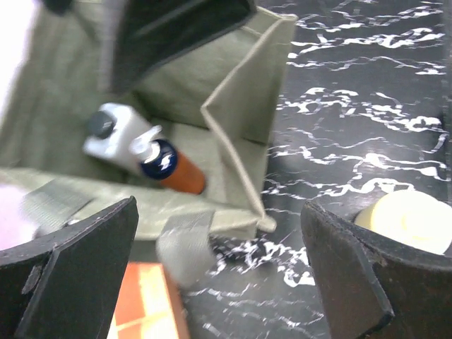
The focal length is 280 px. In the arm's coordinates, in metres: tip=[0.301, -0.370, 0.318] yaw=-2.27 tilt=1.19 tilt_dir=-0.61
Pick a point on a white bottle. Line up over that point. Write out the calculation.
White bottle: at (114, 126)
Going straight down, the gripper lands at: (234, 220)
Error right in the picture ≈ -0.171 m
Error up in the picture ≈ 0.135 m
Picture right, in the arm's axes = (cos(yaw), sin(yaw)) = (cos(-2.27), sin(-2.27)) = (-0.644, -0.765)
Picture up, in the arm's axes = (-sin(yaw), cos(yaw)) = (0.765, -0.644)
Move = error right × picture right + error up × picture up = -0.171 × (-0.644, -0.765) + 0.135 × (0.765, -0.644) = (0.213, 0.044) m
New position = tip + move = (0.301, -0.370) + (0.213, 0.044) = (0.514, -0.326) m
Length of the move = √(0.213² + 0.044²) = 0.217 m
Lined up before the move (within 0.02 m)? 0.217 ≥ 0.02, so no
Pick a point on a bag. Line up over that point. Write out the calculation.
Bag: at (212, 98)
Going straight down, the gripper lands at: (234, 220)
Error right in the picture ≈ -0.013 m
Error up in the picture ≈ 0.091 m
Picture right, in the arm's axes = (cos(yaw), sin(yaw)) = (cos(-2.27), sin(-2.27)) = (-0.644, -0.765)
Picture up, in the arm's axes = (-sin(yaw), cos(yaw)) = (0.765, -0.644)
Move = error right × picture right + error up × picture up = -0.013 × (-0.644, -0.765) + 0.091 × (0.765, -0.644) = (0.078, -0.049) m
New position = tip + move = (0.301, -0.370) + (0.078, -0.049) = (0.379, -0.419) m
Length of the move = √(0.078² + (-0.049)²) = 0.092 m
Lined up before the move (within 0.02 m)? 0.092 ≥ 0.02, so no
